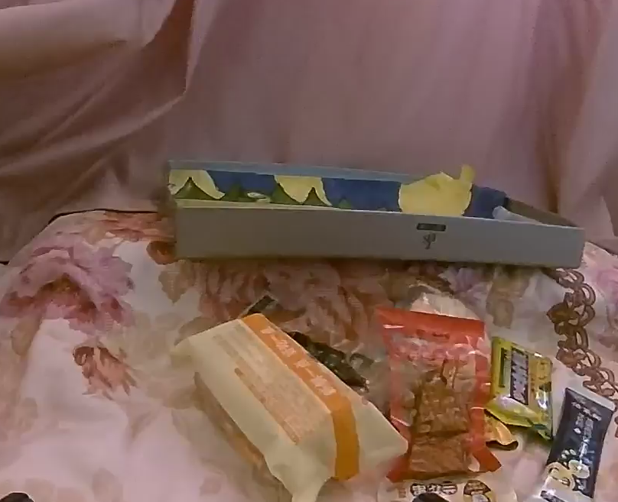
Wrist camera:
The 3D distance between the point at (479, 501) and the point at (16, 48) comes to 47.4cm.
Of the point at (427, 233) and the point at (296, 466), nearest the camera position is the point at (296, 466).
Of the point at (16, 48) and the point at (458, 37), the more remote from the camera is the point at (458, 37).
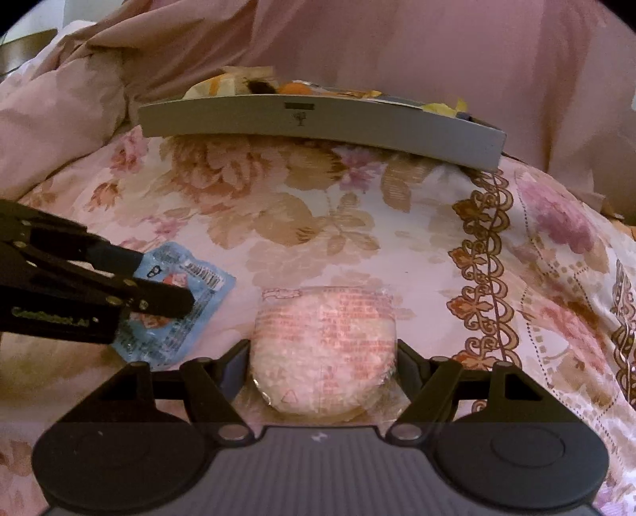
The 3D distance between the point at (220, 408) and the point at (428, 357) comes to 12.7cm.
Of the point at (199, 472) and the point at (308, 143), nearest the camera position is the point at (199, 472).
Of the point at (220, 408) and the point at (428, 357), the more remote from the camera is the point at (428, 357).
